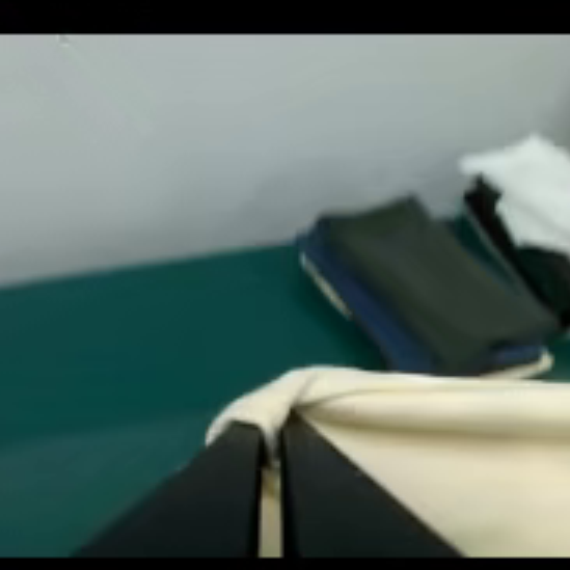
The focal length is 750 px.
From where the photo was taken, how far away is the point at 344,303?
1018 mm

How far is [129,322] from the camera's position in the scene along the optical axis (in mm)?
1013

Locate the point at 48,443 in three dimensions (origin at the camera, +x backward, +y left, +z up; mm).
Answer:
(-850, 271, -182)

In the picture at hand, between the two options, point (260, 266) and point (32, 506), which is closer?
point (32, 506)

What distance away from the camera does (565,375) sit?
0.946m

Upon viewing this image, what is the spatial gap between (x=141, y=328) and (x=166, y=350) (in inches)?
2.26

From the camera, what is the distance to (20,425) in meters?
0.871

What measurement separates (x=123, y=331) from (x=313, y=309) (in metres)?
0.260

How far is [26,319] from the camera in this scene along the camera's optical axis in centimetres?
101.5

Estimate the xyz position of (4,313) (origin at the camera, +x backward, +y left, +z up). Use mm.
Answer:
(-1025, 385, -39)

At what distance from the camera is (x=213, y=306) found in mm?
1038

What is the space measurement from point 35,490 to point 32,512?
0.028 metres

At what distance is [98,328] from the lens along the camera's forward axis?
1.002 meters

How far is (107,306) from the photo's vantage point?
3.400 feet

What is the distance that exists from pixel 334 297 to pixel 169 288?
23.6 centimetres

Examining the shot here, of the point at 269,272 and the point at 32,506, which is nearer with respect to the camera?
the point at 32,506

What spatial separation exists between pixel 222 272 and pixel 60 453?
1.216 ft

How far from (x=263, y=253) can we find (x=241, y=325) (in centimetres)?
16.6

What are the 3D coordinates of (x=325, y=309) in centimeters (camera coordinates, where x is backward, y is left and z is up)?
(-103.9, -5.6, -3.5)

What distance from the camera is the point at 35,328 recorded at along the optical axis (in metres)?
1.001
